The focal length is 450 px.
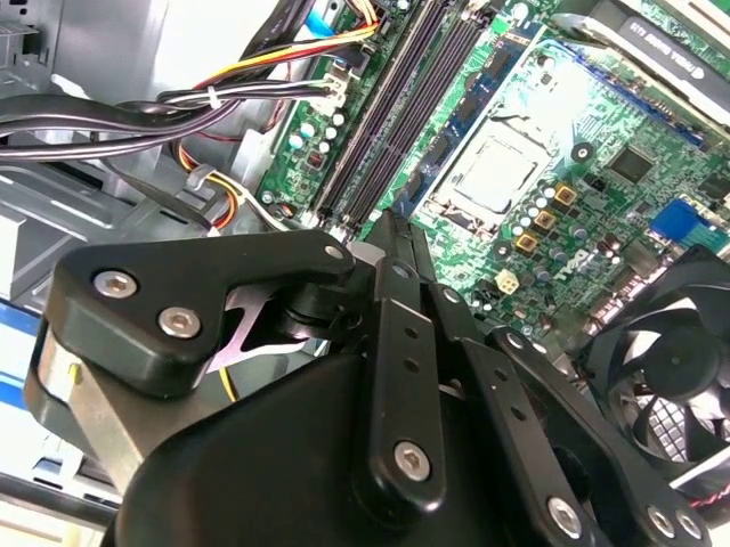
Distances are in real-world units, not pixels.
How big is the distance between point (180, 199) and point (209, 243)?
17.1cm

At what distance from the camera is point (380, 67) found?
0.240 m

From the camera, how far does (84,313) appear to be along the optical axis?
0.069m

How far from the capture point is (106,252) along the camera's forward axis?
0.259 feet

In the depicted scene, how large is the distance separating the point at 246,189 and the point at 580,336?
0.753 ft

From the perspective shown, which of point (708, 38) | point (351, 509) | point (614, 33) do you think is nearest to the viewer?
point (351, 509)

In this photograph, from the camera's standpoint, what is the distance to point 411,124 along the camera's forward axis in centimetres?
25.4

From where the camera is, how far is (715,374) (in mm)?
195

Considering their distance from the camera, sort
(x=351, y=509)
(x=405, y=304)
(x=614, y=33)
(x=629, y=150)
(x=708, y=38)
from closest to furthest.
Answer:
(x=351, y=509), (x=405, y=304), (x=614, y=33), (x=708, y=38), (x=629, y=150)

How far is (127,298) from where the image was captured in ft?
0.239

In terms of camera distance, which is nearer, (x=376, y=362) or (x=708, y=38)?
(x=376, y=362)

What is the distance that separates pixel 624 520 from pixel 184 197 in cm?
24.2

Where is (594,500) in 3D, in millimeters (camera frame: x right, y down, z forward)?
(45, 45, 87)

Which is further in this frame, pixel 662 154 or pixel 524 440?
pixel 662 154

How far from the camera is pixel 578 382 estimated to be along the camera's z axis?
0.294 meters

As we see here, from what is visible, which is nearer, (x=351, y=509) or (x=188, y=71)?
(x=351, y=509)

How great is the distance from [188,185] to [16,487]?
0.529 ft

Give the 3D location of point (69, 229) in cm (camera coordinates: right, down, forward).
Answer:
(-12.5, -1.8, 19.0)

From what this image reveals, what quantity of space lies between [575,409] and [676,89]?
0.147 metres

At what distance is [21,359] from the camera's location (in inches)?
6.31

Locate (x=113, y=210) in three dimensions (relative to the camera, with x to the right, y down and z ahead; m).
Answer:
(-0.159, -0.038, 0.284)

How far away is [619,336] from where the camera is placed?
0.254 meters

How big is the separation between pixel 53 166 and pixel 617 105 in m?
0.340
